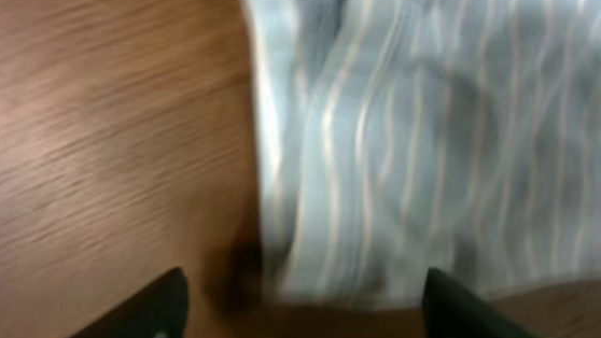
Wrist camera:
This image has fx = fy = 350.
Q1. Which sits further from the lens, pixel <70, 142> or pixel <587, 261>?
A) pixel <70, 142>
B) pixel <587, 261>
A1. B

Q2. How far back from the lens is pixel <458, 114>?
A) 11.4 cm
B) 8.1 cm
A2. A

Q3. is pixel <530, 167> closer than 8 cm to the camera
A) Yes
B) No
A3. B

